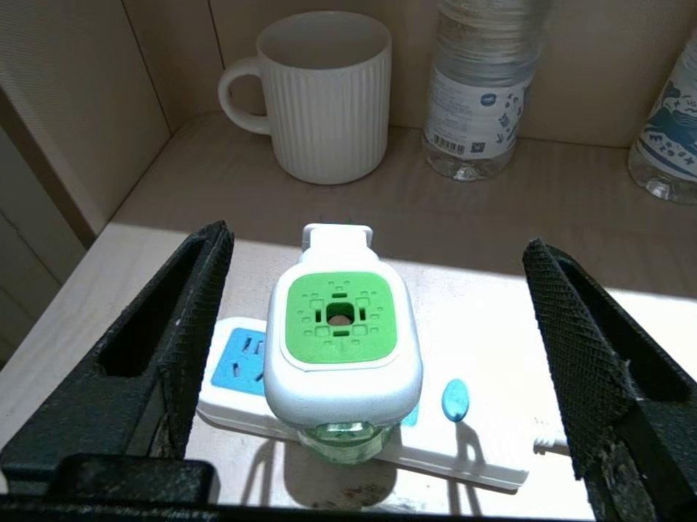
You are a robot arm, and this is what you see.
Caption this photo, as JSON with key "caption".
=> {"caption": "A white and green device between black gripper fingers, with a mug and bottles behind"}
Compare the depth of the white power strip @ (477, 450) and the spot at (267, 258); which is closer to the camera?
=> The white power strip @ (477, 450)
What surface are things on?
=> A light wood-look shelf
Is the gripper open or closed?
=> Open
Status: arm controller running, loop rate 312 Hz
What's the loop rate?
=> 312 Hz
